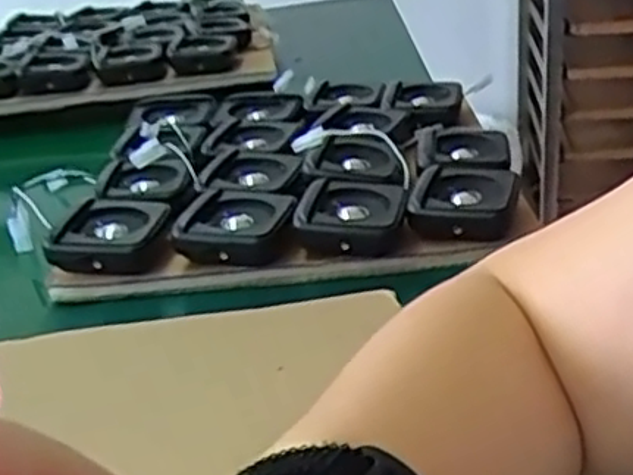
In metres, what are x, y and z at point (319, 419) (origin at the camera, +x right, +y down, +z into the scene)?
(0.001, 0.058, 0.284)

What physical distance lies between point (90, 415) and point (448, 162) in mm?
285

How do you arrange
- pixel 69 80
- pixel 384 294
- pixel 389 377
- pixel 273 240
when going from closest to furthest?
pixel 389 377 < pixel 384 294 < pixel 273 240 < pixel 69 80

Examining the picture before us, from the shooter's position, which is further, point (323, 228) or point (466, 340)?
point (323, 228)

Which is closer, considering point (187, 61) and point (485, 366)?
point (485, 366)

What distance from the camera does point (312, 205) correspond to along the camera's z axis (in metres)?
0.556

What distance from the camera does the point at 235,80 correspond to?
3.025ft

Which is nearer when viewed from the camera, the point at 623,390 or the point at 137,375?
the point at 623,390

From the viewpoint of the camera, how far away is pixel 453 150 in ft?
2.112

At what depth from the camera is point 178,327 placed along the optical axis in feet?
1.643

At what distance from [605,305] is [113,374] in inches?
11.85

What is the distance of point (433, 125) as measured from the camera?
0.712 meters

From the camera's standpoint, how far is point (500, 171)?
0.593 meters

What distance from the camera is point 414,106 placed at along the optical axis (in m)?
0.732

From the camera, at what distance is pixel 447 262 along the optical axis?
549 mm

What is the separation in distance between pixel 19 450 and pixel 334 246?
415 millimetres

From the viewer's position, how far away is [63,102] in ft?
3.037

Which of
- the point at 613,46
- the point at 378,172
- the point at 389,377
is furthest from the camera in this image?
the point at 613,46

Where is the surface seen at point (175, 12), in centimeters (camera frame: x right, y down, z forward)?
(-16.4, -26.3, 107.9)

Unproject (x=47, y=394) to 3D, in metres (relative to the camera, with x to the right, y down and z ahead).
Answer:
(-0.150, 0.088, 0.506)

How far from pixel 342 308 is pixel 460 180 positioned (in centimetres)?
13.9

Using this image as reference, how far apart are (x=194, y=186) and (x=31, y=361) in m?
0.184

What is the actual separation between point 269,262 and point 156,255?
0.071 meters
